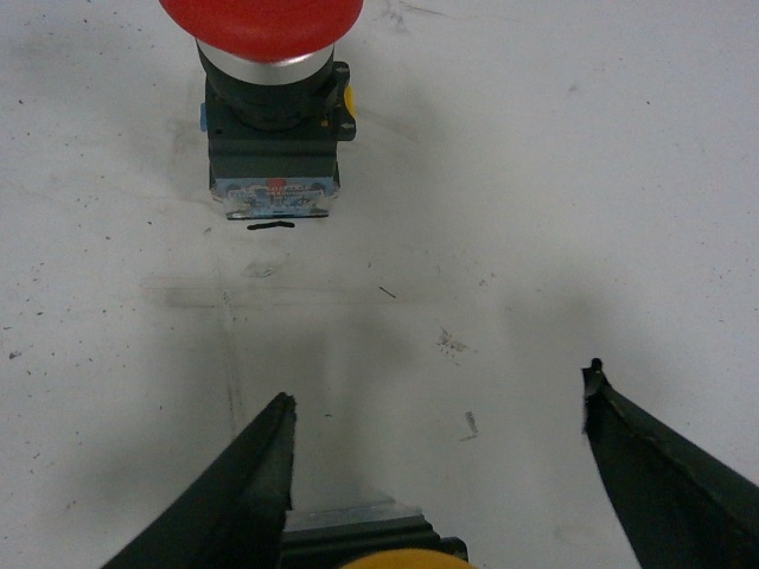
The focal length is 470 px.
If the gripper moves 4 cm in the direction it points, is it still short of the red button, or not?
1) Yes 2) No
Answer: 2
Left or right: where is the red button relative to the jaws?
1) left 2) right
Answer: 1
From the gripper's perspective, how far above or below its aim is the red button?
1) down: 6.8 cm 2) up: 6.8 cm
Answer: 2
